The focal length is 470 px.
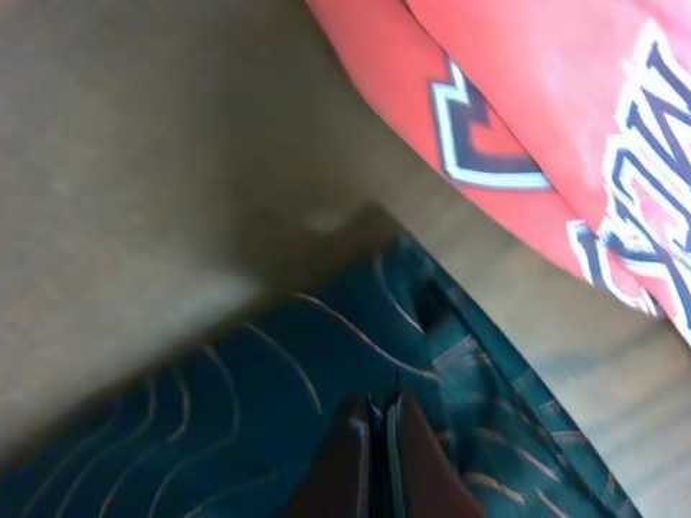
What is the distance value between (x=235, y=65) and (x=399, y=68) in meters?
0.05

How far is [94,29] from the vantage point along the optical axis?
15.2 centimetres

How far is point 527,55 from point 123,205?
5.43 inches

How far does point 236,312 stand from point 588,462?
5.47 inches

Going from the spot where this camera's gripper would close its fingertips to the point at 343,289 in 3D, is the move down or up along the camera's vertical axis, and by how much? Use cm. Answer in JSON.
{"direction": "up", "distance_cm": 2.4}

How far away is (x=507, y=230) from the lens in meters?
0.16

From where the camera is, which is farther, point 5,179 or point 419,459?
point 5,179

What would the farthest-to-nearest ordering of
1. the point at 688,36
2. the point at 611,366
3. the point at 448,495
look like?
the point at 611,366 → the point at 688,36 → the point at 448,495

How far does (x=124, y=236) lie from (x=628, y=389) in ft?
0.61

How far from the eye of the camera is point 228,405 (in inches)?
6.11

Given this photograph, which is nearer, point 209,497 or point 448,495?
point 448,495

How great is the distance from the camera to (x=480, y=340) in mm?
158

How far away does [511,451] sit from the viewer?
6.44 inches

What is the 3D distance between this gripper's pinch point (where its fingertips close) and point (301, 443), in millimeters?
71

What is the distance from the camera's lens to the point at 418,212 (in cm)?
15.9

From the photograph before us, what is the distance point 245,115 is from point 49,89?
62 millimetres

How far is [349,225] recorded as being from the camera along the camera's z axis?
15.9 centimetres

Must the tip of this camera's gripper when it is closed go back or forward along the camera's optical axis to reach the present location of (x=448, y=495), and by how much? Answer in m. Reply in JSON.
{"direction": "back", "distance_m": 0.036}

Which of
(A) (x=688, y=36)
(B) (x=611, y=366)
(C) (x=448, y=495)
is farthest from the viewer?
(B) (x=611, y=366)

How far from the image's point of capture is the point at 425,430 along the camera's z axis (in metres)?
0.08

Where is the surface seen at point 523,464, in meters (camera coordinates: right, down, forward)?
(0.064, 0.074, 0.164)

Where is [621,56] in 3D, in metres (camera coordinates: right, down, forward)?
(0.089, -0.065, 0.144)

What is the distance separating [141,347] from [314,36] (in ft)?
0.39

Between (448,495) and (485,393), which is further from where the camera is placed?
(485,393)

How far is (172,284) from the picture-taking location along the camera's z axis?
0.16m

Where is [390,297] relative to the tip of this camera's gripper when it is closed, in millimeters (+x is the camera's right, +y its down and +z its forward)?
(9, -22, 59)

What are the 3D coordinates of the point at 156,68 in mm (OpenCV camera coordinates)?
(-61, -61, 154)
